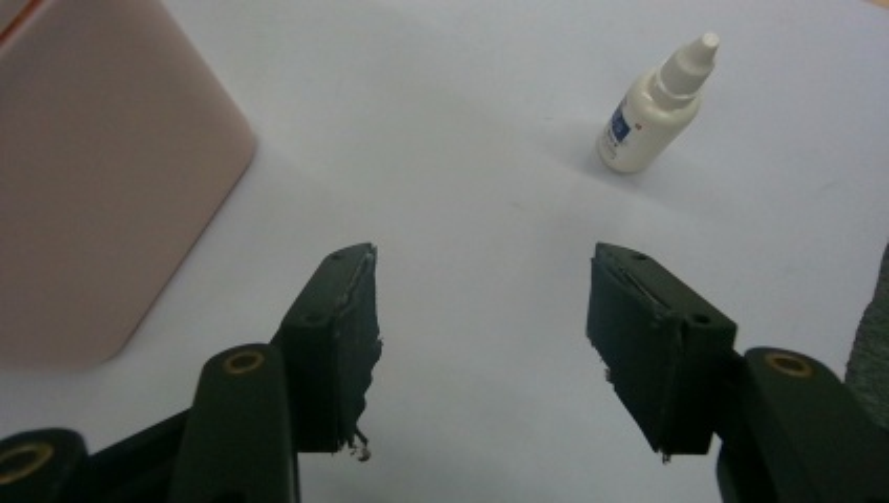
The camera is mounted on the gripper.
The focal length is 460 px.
**Once the photo is flipped top to bottom, which side of the frame holds the bottle at (655, 103), left or right? Answer in JSON.**
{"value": "right"}

**If the bottle at (655, 103) had to be moved to sit on the centre marker, should it go right or left? Answer in JSON.**
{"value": "left"}

